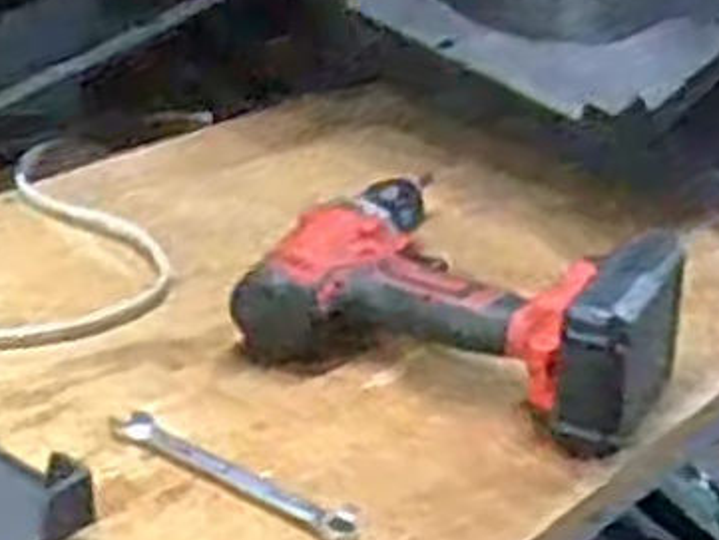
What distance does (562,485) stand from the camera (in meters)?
0.638

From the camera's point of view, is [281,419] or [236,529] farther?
[281,419]

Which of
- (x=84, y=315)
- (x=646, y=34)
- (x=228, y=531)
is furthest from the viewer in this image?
(x=646, y=34)

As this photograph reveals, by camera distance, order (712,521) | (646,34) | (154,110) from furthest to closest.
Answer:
(712,521) → (154,110) → (646,34)

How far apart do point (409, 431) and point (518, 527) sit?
88 millimetres

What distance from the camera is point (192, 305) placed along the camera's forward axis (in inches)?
30.47

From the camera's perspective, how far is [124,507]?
605mm

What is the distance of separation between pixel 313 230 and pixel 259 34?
1.204ft

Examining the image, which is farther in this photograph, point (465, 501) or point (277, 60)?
point (277, 60)

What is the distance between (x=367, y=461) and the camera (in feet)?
2.150

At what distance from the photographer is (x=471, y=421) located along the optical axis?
687mm

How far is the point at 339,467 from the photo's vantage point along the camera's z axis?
649 millimetres

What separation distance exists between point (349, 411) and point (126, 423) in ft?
0.351

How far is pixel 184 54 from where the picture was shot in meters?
1.063

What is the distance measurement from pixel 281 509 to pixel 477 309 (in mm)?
149

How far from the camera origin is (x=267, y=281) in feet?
2.351

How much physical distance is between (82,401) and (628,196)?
1.337 ft

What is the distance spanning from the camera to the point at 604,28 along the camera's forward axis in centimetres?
89.2

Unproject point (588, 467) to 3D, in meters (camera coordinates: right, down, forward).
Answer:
(0.101, 0.087, 0.649)

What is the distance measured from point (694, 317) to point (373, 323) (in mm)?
212

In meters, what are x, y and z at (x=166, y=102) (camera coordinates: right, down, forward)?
(-0.143, -0.124, 1.063)

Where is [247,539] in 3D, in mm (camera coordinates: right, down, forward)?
(-46, 110, 590)

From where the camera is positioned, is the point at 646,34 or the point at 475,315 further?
the point at 646,34
